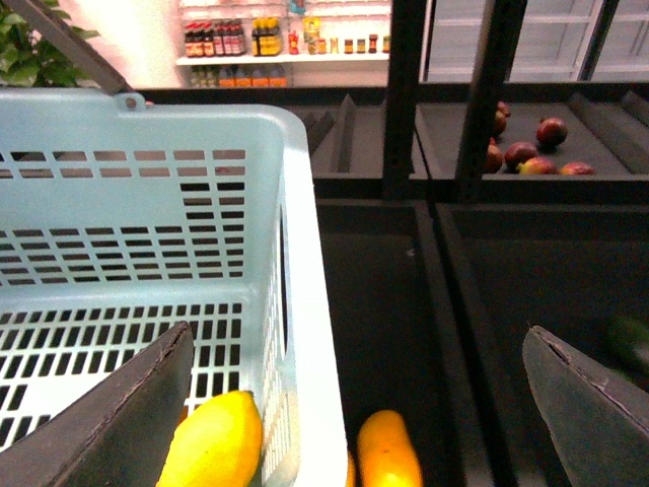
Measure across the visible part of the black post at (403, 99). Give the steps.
Physical size ~ 5.0 cm
Opposite edges: (386, 98), (416, 100)
Size in the image = sqrt((416 - 386)**2 + (100 - 98)**2) = 30 px
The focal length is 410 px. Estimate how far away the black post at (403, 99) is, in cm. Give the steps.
Distance = focal length * physical size / size in the image = 410 * 5.0 / 30 = 68.3 cm
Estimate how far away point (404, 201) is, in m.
0.78
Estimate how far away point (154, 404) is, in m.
0.08
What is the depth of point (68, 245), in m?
0.36
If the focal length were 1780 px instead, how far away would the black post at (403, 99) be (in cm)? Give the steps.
Distance = focal length * physical size / size in the image = 1780 * 5.0 / 30 = 296.7 cm
